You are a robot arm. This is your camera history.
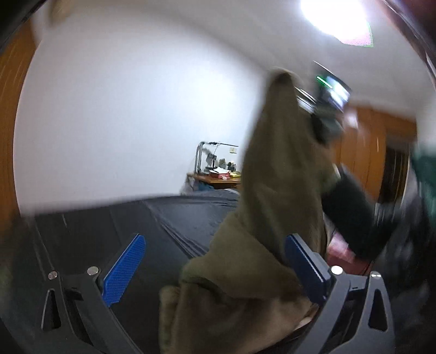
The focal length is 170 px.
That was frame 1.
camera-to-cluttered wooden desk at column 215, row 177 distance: 7.1 ft
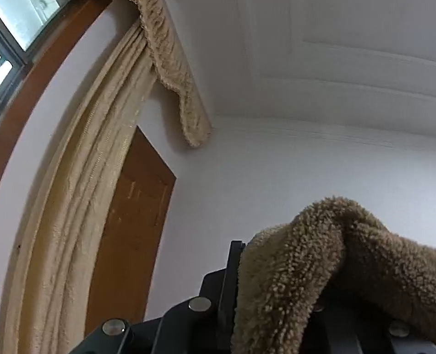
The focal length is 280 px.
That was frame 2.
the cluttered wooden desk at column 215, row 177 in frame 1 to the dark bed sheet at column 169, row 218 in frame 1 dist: 5.2 ft
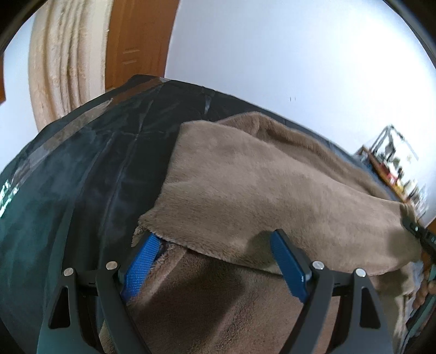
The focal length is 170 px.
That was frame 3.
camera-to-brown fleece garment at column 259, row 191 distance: 0.4 ft
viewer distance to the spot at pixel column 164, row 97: 0.9 ft
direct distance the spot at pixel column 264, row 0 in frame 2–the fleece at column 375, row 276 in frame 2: 6.1 ft
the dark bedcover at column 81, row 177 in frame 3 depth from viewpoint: 0.4 ft
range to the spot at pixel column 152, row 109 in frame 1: 5.4 ft
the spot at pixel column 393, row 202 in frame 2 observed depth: 6.3 ft
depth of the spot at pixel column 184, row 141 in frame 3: 0.5 ft
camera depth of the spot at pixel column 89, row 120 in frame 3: 0.6 ft
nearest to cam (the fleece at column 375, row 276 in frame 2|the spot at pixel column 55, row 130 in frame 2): The fleece at column 375, row 276 in frame 2
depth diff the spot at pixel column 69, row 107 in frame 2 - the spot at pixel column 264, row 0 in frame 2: -1.0 ft
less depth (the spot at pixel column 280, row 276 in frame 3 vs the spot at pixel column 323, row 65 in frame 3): The spot at pixel column 280, row 276 in frame 3
